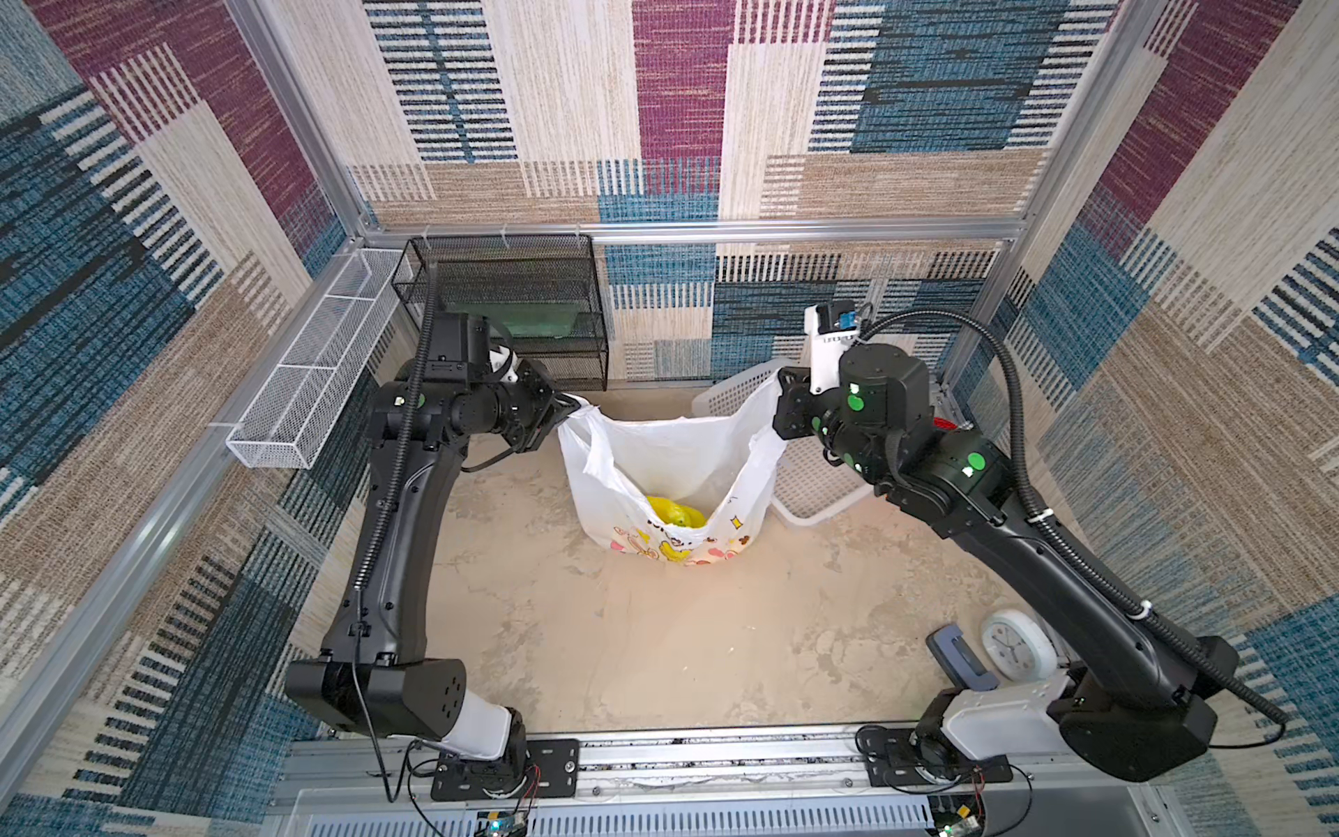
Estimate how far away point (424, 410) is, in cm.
46.3
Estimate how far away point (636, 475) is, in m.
0.918
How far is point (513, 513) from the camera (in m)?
1.021
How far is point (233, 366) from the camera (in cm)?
68.5
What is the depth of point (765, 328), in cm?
116.5
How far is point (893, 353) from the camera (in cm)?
45.5
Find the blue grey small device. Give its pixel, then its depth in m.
(941, 638), 0.840 m
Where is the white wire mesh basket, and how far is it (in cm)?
(285, 425), 71.3 cm
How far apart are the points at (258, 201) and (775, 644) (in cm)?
99.8
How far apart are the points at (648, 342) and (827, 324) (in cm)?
70.5
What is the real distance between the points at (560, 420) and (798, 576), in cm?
52.7
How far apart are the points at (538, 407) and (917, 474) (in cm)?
40.9
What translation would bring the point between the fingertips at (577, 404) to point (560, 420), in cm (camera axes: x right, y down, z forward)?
-1.2, 2.3, -5.3
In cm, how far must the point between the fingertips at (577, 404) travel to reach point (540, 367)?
9.8
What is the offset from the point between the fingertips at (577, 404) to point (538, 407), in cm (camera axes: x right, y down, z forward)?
-2.7, 1.0, -9.8
